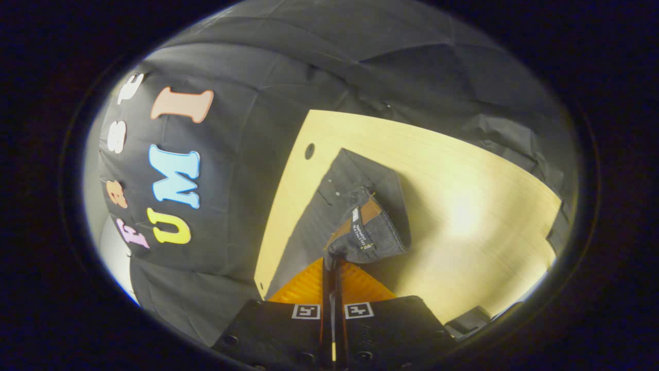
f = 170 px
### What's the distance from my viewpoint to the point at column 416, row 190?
199 millimetres

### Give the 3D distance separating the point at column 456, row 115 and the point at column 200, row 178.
1095 millimetres

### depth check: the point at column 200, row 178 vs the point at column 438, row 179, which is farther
The point at column 200, row 178

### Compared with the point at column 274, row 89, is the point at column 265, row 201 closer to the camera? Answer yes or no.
No

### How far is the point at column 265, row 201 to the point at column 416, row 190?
700 millimetres

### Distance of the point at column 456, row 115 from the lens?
440 millimetres

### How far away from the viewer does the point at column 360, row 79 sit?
532 millimetres

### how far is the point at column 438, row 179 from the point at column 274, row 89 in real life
710 millimetres

